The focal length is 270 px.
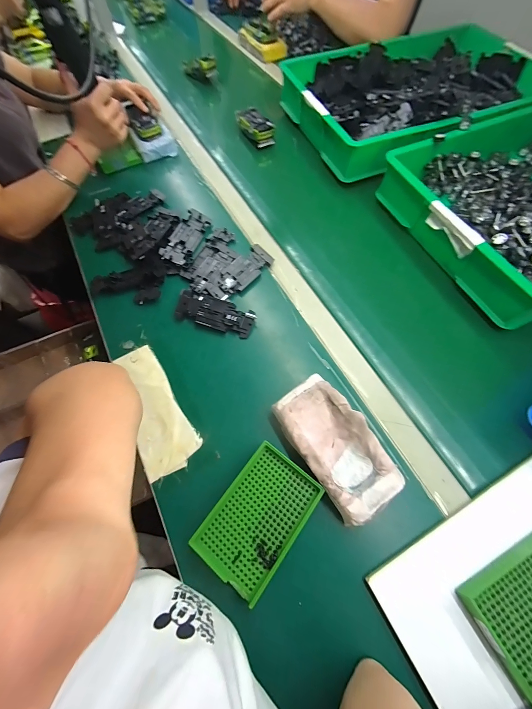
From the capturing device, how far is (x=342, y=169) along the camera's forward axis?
55.6 cm

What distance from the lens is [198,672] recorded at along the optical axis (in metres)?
0.165

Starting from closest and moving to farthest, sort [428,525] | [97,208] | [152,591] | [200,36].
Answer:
[152,591], [428,525], [97,208], [200,36]

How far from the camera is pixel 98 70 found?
0.743 meters

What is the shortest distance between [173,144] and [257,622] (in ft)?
2.814

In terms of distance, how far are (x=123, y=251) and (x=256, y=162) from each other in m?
0.417

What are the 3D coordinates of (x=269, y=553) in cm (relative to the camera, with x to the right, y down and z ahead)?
(0.4, 21.9, 29.5)

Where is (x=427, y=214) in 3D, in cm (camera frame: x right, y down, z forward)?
(27.4, -23.8, 45.5)

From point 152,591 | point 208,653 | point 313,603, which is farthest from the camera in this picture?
point 313,603

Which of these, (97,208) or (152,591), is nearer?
(152,591)

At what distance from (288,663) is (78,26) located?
1.620 metres

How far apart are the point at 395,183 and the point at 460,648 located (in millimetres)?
644

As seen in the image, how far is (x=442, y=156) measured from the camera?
0.503 m

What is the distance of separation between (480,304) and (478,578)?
37.4 centimetres

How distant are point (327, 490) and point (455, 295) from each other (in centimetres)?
41.5

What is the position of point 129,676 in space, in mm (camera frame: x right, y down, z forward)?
(-76, 180, 150)

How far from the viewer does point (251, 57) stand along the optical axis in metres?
0.808

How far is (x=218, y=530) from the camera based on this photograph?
0.307 meters

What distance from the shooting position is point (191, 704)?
5.98 inches

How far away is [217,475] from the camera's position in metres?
0.342

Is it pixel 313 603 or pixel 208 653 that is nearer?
pixel 208 653

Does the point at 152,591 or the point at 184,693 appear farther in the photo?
the point at 152,591

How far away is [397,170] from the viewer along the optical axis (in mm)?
469
